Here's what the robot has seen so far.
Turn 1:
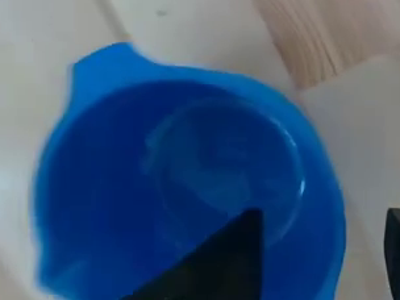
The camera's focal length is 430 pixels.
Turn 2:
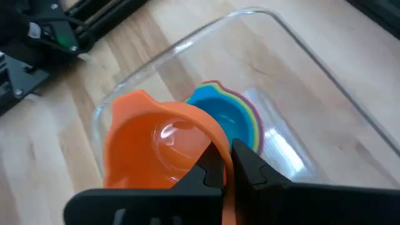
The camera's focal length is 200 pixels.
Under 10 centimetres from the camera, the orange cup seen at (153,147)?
no

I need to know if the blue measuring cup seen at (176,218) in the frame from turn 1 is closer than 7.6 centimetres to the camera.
no

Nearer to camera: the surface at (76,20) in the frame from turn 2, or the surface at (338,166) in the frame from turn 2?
the surface at (338,166) in the frame from turn 2

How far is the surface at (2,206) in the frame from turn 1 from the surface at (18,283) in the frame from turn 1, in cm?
3.4 centimetres

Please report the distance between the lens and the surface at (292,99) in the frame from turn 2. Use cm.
21.5 centimetres

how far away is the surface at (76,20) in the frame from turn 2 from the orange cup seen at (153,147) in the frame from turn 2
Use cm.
29.1 centimetres

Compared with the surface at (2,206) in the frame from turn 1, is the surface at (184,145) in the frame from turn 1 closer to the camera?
yes

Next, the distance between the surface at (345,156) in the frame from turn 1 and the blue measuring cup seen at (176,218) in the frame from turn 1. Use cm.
6.4 centimetres

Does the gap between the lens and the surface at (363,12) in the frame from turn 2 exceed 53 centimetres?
no

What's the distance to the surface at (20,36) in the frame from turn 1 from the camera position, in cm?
16.4 centimetres

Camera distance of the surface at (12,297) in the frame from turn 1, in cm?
19.4 centimetres

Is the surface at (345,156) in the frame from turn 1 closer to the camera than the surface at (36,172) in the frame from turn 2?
yes

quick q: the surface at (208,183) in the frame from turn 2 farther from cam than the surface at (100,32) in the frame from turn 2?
no

